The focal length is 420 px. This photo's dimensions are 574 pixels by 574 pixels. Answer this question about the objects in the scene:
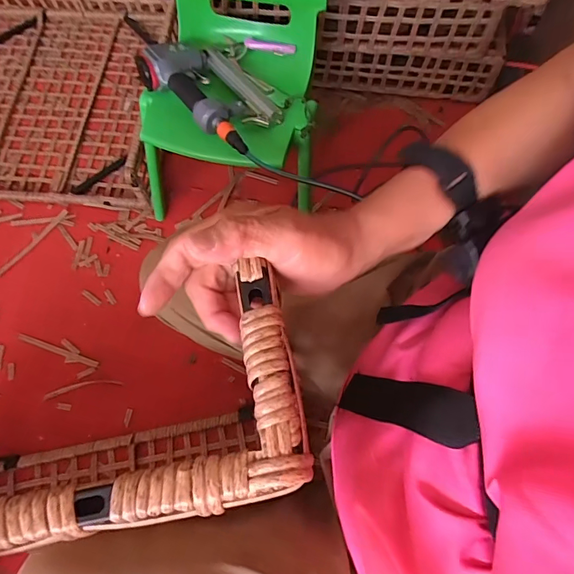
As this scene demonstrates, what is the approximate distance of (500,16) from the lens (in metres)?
0.893

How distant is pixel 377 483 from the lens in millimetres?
282

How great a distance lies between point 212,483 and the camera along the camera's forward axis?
0.196 meters

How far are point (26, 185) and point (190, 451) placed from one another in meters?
0.746

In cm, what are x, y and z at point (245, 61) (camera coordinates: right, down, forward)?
(-8.4, -45.4, 85.3)

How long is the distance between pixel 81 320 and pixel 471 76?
108.6 cm

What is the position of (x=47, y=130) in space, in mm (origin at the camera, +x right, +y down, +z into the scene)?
(-608, -398, 1073)

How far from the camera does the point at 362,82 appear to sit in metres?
1.108

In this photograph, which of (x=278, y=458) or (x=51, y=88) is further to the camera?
(x=51, y=88)

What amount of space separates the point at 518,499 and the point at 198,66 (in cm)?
80.3

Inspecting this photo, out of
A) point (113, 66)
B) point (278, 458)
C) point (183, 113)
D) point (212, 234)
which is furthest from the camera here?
point (113, 66)

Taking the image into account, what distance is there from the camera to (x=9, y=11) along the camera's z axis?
1.209 meters

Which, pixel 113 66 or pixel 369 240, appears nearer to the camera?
pixel 369 240

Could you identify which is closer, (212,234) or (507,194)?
(212,234)

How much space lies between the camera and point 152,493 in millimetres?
197

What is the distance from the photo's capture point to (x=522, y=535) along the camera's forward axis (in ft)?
0.521

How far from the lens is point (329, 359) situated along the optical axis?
43.6 cm

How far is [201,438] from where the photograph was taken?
0.810 metres

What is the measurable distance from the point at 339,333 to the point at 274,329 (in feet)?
0.688

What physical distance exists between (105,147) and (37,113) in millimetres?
214

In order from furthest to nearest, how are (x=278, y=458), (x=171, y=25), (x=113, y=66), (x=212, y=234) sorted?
(x=113, y=66), (x=171, y=25), (x=212, y=234), (x=278, y=458)

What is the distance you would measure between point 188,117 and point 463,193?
0.569 m

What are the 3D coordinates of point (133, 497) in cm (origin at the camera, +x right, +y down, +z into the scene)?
(-7.1, 9.8, 19.7)
